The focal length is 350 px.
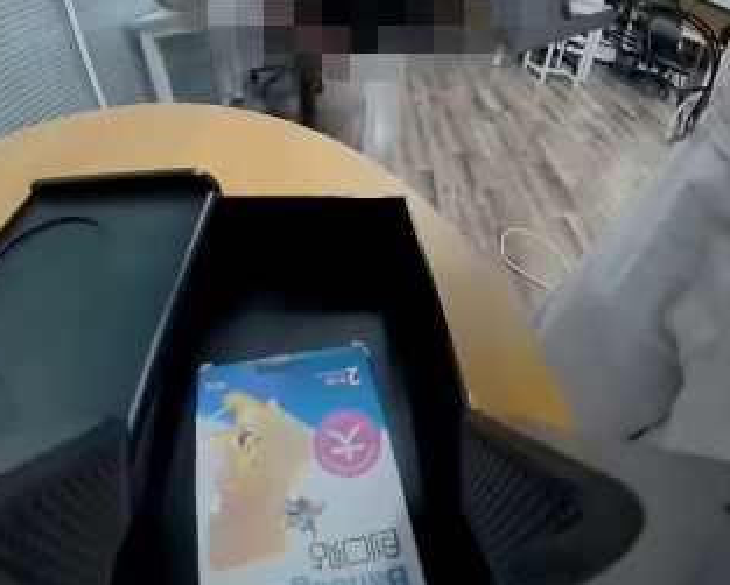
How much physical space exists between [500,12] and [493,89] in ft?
10.723

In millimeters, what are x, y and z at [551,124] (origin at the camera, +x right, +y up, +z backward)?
(1440, 1203, -2388)

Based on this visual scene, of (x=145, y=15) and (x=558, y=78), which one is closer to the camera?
(x=145, y=15)

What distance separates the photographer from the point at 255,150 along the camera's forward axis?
35.4 cm

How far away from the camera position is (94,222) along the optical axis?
16.7 cm

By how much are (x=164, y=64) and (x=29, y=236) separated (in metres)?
1.680

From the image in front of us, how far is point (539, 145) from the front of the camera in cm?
214.7

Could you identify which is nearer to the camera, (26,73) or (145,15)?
(26,73)

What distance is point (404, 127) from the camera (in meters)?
2.142

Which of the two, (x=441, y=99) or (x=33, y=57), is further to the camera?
(x=441, y=99)

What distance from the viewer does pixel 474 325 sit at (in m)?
0.219

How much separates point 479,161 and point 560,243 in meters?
0.684

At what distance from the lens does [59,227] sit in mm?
161

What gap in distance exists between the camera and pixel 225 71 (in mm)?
1940

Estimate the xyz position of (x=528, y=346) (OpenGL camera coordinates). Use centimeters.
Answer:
(10.3, -3.4, -22.0)

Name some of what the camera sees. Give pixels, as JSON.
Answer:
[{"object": "open box", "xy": [437, 325]}]

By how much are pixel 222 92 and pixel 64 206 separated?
2.341 metres

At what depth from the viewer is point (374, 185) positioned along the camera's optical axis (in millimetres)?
329
